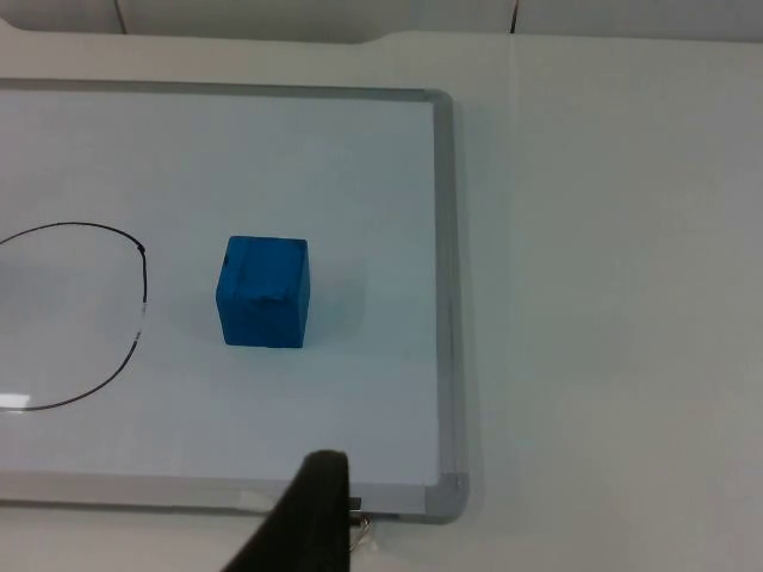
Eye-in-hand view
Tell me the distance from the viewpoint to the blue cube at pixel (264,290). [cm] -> 42.7 centimetres
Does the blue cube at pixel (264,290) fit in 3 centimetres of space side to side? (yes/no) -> no
